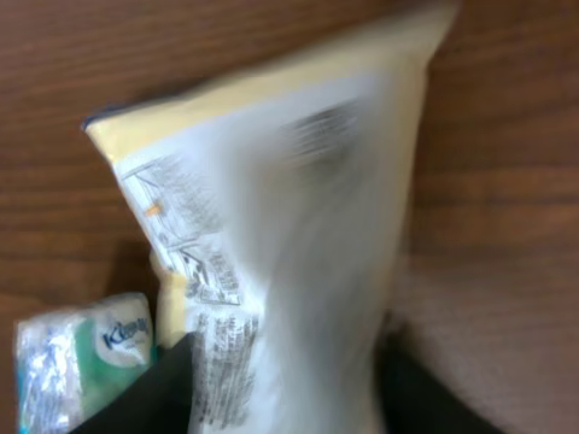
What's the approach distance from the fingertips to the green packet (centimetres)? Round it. About 3cm.
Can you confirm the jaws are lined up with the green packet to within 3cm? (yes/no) No.
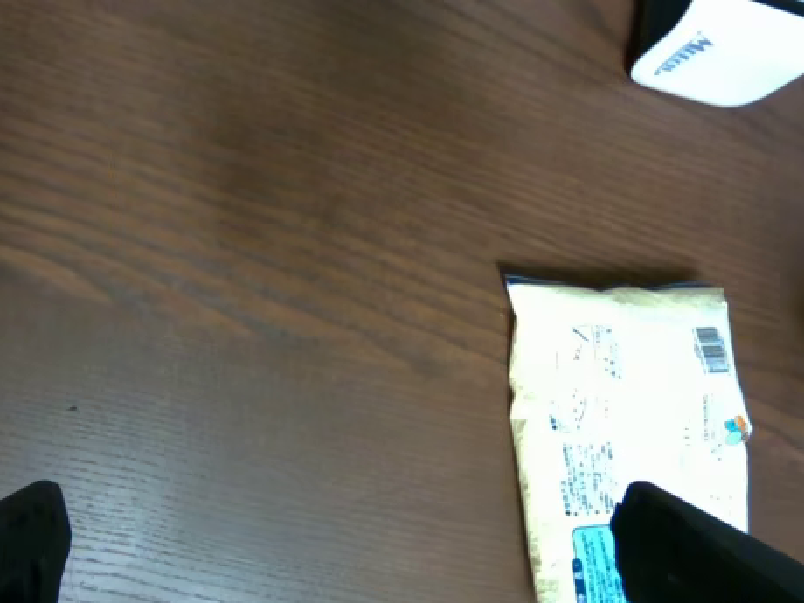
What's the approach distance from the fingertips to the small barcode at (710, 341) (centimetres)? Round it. About 19cm.
